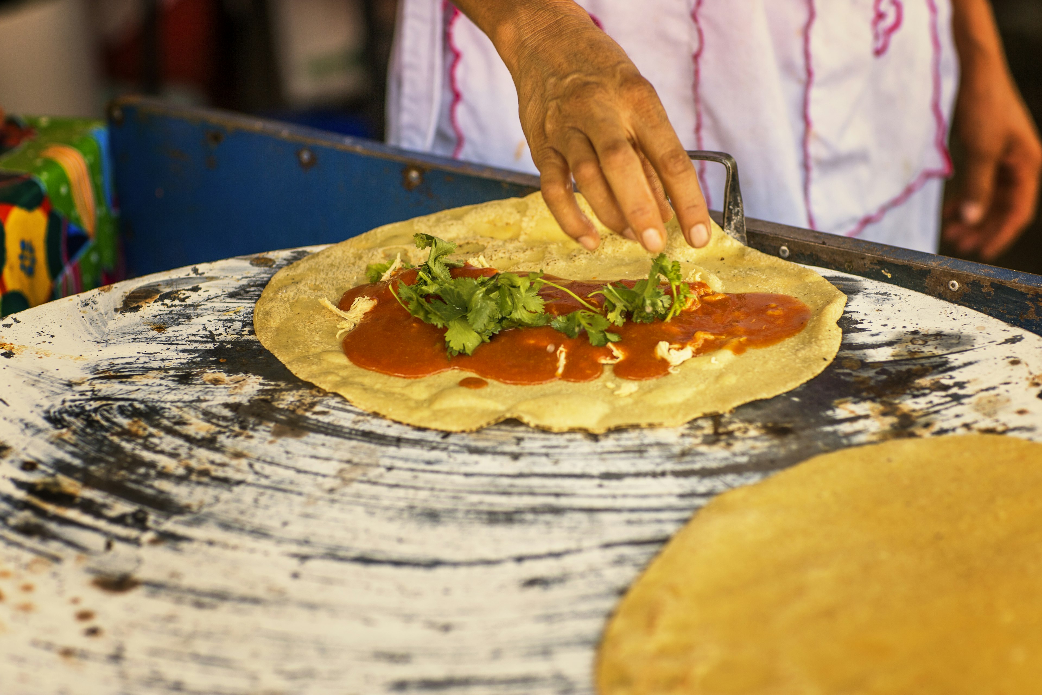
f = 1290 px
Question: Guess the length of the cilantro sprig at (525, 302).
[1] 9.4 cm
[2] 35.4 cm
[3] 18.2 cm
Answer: 3

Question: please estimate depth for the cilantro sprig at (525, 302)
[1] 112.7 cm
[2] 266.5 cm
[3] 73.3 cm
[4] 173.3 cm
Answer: 3

